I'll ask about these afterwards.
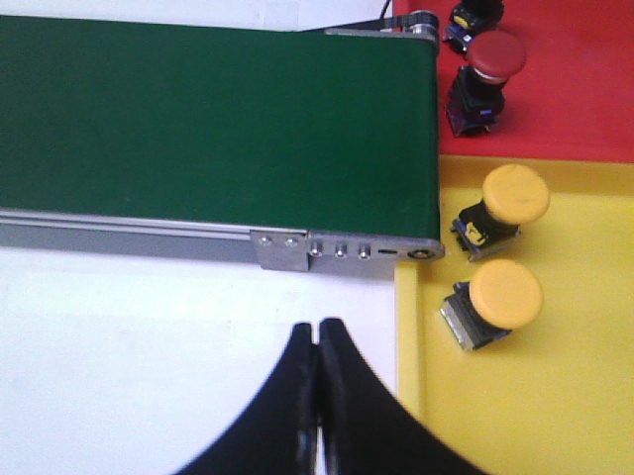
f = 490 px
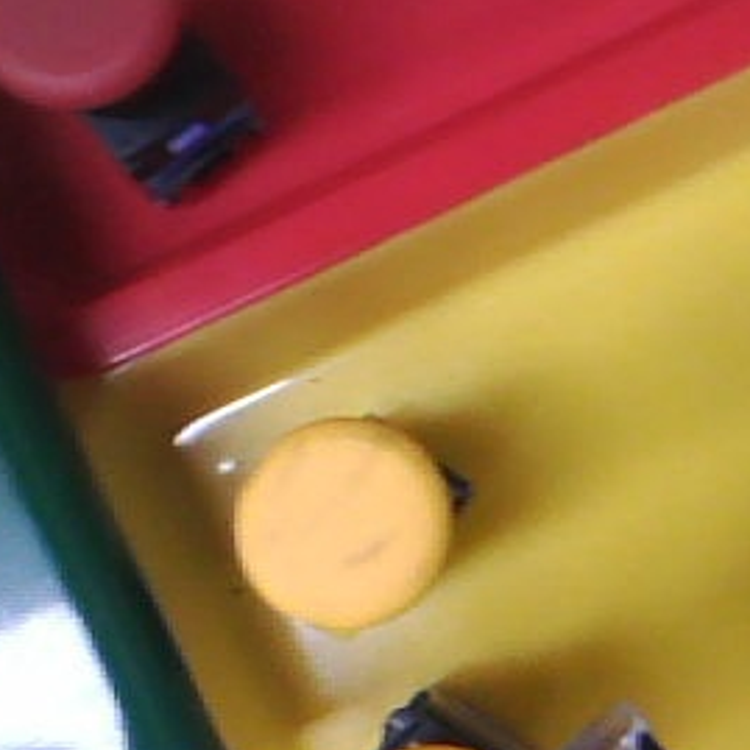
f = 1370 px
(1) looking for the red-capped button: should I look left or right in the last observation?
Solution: Left.
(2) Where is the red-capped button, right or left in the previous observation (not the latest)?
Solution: Right.
